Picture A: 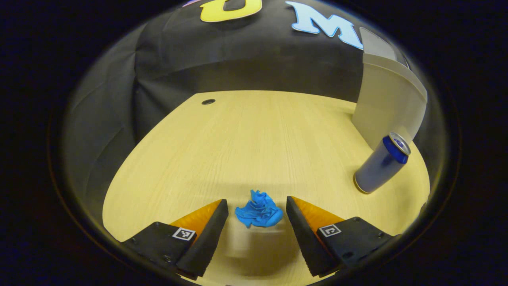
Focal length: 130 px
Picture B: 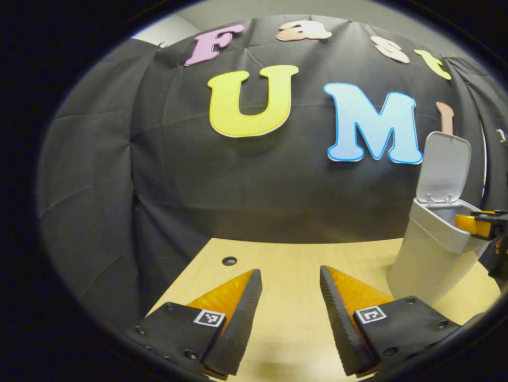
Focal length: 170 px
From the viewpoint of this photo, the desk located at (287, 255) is twenty-one inches away.
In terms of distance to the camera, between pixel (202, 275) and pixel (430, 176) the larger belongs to pixel (202, 275).
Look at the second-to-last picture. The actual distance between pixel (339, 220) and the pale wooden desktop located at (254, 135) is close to ten inches.
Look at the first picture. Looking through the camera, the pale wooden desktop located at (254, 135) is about twelve inches away.
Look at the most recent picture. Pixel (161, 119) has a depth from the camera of twenty-three inches.
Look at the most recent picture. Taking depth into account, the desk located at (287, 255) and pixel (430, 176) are twenty inches apart.
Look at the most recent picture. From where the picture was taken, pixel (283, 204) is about twenty-one inches away.
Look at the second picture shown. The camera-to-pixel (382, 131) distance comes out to fifteen inches.
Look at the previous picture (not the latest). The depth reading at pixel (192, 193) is seven inches.
